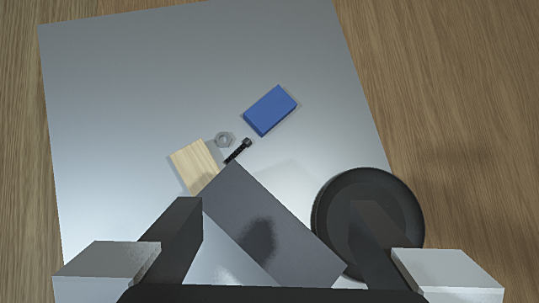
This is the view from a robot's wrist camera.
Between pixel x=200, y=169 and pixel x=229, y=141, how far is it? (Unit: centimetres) 5.5
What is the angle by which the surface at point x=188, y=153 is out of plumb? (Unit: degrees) 90
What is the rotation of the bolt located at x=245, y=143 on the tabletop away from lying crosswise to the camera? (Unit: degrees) 46
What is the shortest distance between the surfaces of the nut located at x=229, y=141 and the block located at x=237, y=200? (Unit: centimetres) 4.5
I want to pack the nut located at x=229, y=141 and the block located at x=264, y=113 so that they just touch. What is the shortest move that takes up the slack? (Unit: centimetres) 3.1
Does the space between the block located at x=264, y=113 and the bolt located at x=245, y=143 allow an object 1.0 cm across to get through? Yes
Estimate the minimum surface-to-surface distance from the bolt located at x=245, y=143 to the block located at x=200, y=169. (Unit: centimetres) 1.0
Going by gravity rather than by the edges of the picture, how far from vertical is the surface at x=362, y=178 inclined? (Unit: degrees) 67
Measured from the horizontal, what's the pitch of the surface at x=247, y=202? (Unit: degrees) 0
